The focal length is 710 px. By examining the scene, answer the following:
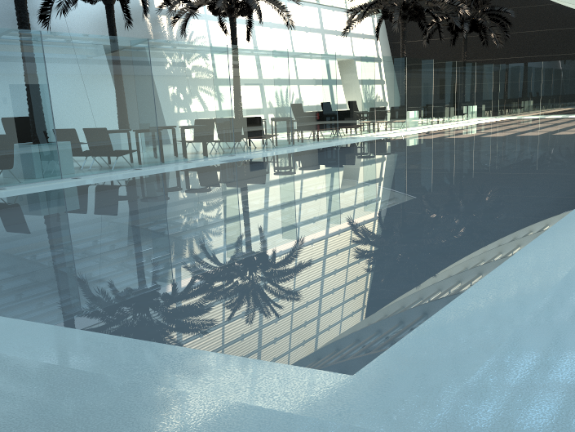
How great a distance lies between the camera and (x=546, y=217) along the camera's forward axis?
756 cm

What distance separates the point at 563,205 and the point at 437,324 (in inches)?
193

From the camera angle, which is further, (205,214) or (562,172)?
(562,172)

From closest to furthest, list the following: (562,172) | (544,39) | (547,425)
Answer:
(547,425)
(562,172)
(544,39)

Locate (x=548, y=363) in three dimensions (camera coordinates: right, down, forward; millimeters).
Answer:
(1243, 696, 3282)

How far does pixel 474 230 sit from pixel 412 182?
4353 millimetres

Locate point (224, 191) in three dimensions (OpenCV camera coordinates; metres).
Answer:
(-0.97, -0.36, 11.28)

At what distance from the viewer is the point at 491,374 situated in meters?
3.19

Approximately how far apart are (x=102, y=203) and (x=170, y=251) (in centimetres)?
408

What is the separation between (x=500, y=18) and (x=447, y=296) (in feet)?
118

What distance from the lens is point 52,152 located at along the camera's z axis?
549 inches

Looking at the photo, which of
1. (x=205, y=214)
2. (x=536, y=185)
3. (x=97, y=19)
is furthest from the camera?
(x=97, y=19)

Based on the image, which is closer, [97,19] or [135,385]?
[135,385]

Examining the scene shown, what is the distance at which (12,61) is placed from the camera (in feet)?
43.4

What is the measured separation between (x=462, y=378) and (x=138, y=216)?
6439mm

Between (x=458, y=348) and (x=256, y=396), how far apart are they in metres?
1.16

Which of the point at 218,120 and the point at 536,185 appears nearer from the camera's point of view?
the point at 536,185

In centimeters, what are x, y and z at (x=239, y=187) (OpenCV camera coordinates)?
(-77, -44, 1175)

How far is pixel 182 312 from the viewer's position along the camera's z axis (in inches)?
183

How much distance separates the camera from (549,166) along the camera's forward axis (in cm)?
1284

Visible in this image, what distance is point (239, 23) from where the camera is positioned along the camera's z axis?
30612mm

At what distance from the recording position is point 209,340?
4.04m

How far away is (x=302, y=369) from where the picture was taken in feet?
11.5
